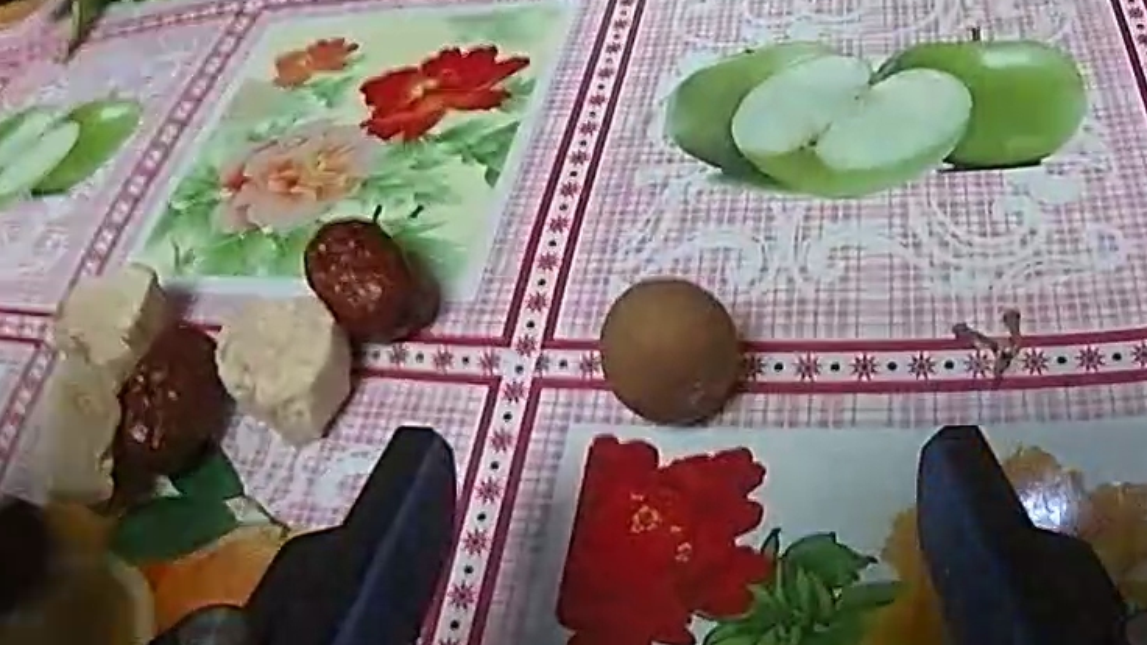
Planning a pinch grasp on the brown round fruit at <670, 349>: how wide is it (centimeters)?
Approximately 2.1cm
